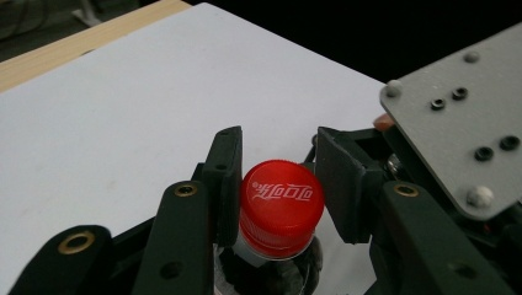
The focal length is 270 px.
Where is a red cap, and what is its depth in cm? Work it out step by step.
Position in the image: (281, 205)
Endpoints: (279, 259), (284, 160)
Size in pixels = √((284 - 279)² + (259 - 160)²) = 99 px
Real size ≈ 4.3 cm
Distance from the camera = focal length × real size / size in pixels = 270 × 4.3 / 99 = 11.7 cm
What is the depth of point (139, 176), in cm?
29.4
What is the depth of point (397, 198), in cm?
7.0
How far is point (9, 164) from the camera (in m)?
0.282
